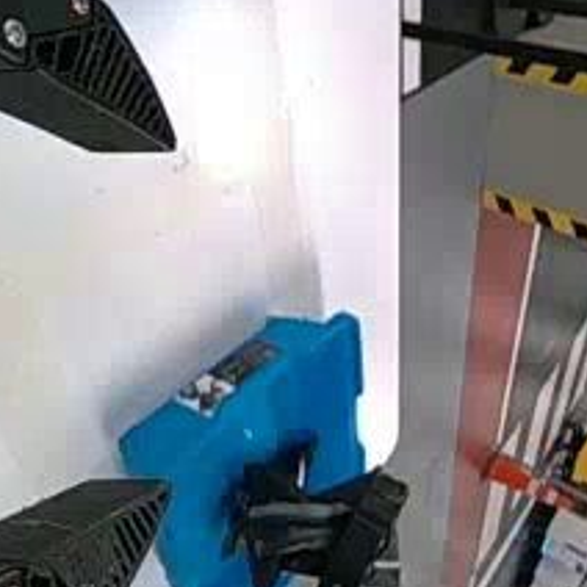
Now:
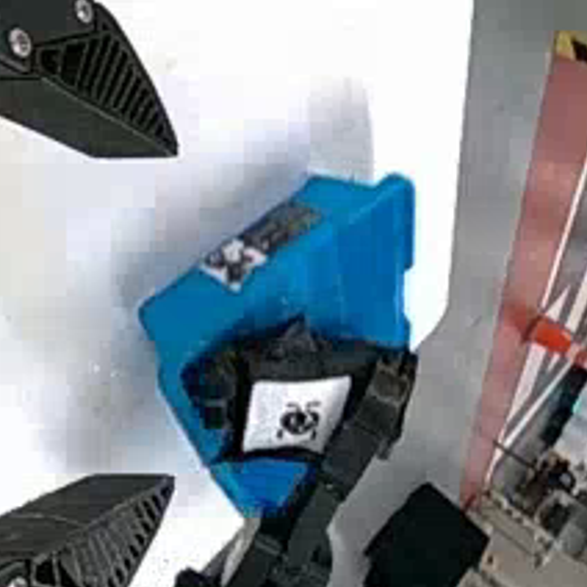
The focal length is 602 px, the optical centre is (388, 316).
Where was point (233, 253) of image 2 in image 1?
[205, 385]
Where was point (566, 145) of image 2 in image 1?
[501, 287]
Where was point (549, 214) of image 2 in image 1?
[493, 353]
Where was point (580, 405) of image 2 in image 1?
[548, 545]
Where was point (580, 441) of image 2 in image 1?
[554, 585]
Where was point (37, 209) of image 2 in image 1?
[42, 350]
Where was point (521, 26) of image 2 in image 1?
[449, 187]
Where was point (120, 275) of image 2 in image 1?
[104, 408]
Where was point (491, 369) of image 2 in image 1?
[454, 512]
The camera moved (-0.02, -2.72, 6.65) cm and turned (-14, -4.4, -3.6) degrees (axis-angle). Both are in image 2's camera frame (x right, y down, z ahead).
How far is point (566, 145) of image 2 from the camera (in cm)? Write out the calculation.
Match in image 1: (501, 287)
Lens distortion: small
With the camera's turn undone = (501, 287) rotated by (14, 4.4, 3.6) degrees = (562, 142)
Disparity in x = 562 - 566 = -4 px, too small to triangulate
Depth ~ 336.8 cm
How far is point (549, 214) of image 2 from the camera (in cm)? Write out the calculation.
Match in image 1: (493, 353)
Lens distortion: small
With the camera's turn undone = (493, 353) rotated by (14, 4.4, 3.6) degrees = (545, 212)
Disparity in x = 545 - 549 = -4 px, too small to triangulate
Depth ~ 383.6 cm
